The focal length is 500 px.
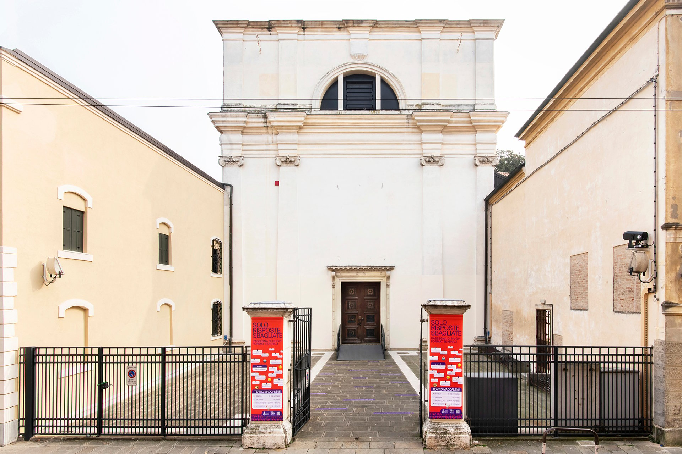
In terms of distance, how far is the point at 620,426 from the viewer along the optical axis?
8.45 metres

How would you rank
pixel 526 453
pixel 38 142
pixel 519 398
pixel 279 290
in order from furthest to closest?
pixel 279 290 > pixel 519 398 > pixel 38 142 > pixel 526 453

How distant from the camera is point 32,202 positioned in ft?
30.9

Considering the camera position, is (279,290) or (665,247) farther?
(279,290)

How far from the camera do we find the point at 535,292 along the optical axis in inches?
555

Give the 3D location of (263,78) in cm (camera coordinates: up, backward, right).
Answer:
(633, -2120, -331)

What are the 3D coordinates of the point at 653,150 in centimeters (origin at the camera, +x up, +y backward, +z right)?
(128, -834, 522)

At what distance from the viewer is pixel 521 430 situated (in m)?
8.84

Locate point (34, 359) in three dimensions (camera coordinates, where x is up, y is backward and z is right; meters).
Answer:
(-2.35, -8.86, -5.43)

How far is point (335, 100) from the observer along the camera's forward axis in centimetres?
2162

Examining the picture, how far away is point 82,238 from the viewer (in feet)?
36.3

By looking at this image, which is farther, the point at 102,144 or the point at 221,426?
the point at 102,144

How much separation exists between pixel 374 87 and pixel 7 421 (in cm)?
1760

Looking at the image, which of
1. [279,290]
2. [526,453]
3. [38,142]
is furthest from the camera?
[279,290]

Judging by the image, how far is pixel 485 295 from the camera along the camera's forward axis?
2016cm

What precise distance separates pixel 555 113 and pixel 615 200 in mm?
3912

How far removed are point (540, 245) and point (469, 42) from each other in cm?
1126

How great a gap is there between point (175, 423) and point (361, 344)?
1165 cm

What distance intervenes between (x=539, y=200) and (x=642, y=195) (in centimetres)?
513

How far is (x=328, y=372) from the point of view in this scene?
15453 millimetres

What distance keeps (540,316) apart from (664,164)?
21.7 feet

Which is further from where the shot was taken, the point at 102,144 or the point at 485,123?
the point at 485,123

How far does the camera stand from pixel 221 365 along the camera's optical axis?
17.9 m
